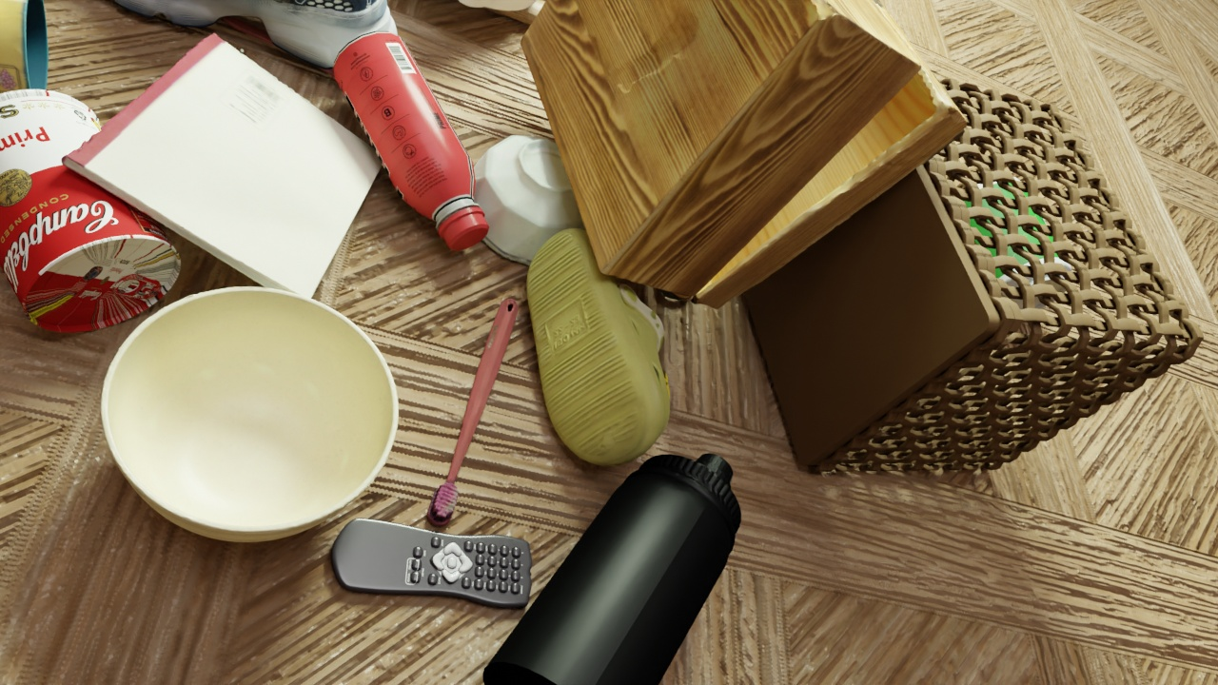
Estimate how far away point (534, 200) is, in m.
0.680
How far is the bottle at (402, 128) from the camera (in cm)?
67.6
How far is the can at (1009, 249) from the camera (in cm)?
93.2
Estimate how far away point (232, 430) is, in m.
0.462
